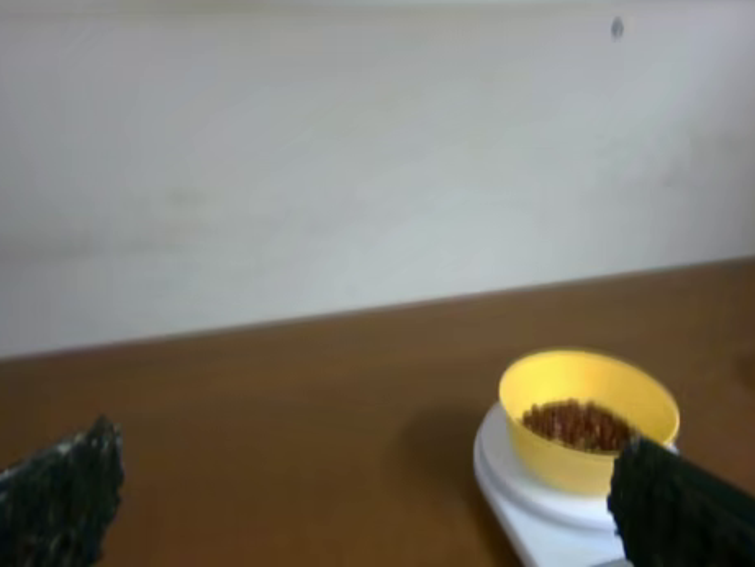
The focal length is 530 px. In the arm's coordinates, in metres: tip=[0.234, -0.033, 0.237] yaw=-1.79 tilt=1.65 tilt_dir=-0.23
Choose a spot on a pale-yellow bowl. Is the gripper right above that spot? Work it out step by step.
Pale-yellow bowl: at (559, 376)
Where the gripper would land: below the picture
Gap right in the picture: about 0.142 m
Gap up in the picture: about 0.290 m
Picture right, in the arm's axes = (cos(yaw), sin(yaw)) = (cos(-1.79), sin(-1.79)) = (-0.217, -0.976)
Picture up, in the arm's axes = (-sin(yaw), cos(yaw)) = (0.976, -0.217)
Move = gap right * picture right + gap up * picture up = 0.142 * (-0.217, -0.976) + 0.290 * (0.976, -0.217) = (0.252, -0.202) m
New position = tip + move = (0.234, -0.033) + (0.252, -0.202) = (0.486, -0.235) m
Distance to move = sqrt(0.252^2 + (-0.202)^2) = 0.323 m
Lined up (within 0.02 m)? 0.323 >= 0.02, so no
